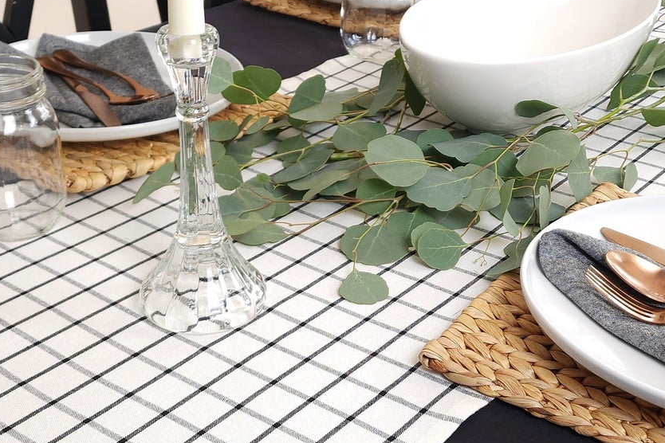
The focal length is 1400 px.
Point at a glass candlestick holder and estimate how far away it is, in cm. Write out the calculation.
Location: (200, 232)
Edges: (188, 38), (206, 333)
Apparent span = √((206 - 188)² + (333 - 38)²) = 296 px
Real span ≈ 19.6 cm
Distance from the camera = focal length · real span / apparent span = 1400 · 19.6 / 296 = 92.7 cm
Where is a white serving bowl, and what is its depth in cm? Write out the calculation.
Location: (526, 40)
Edges: (409, 68), (658, 9)
Apparent span = √((658 - 409)² + (68 - 9)²) = 256 px
Real span ≈ 22.1 cm
Distance from the camera = focal length · real span / apparent span = 1400 · 22.1 / 256 = 120.9 cm
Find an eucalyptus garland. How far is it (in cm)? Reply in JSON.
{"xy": [449, 164], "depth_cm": 109.1}
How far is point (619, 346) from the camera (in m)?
0.86
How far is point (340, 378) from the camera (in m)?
0.87
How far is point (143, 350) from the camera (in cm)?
90.3
